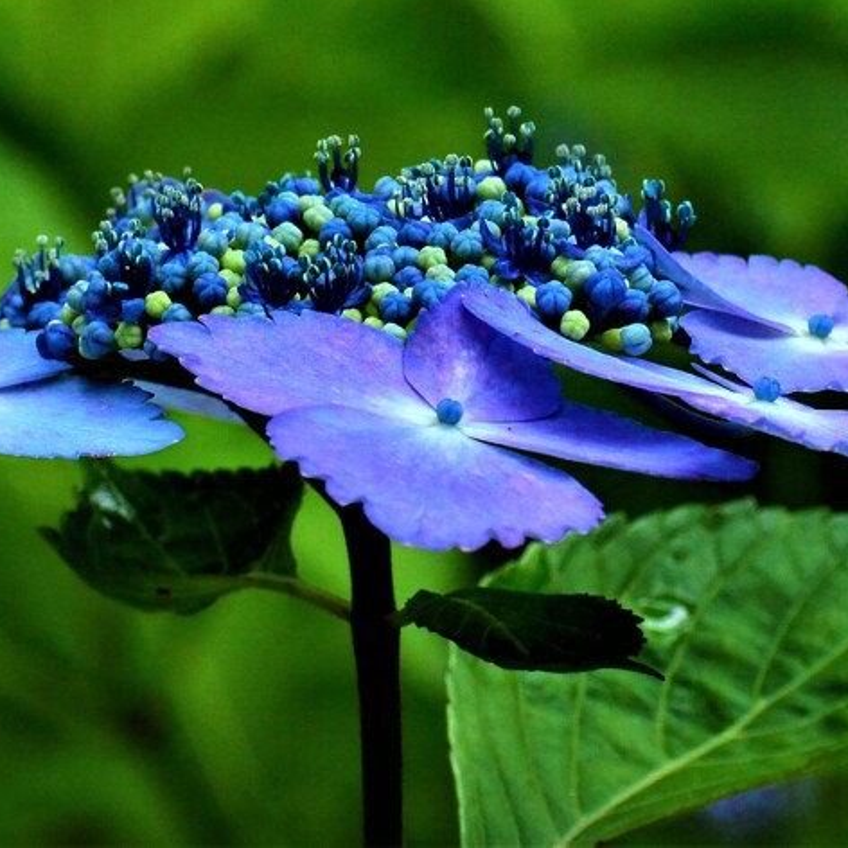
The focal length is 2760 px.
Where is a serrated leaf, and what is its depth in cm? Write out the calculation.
Pixel: (180, 534)
Edges: (51, 541), (290, 525)
Apparent span = √((290 - 51)² + (541 - 525)²) = 240 px
Real span ≈ 2.1 cm
Distance = focal length × real span / apparent span = 2760 × 2.1 / 240 = 24.1 cm
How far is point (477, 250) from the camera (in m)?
0.24
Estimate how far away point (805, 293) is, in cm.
25.6
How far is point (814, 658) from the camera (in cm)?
26.5
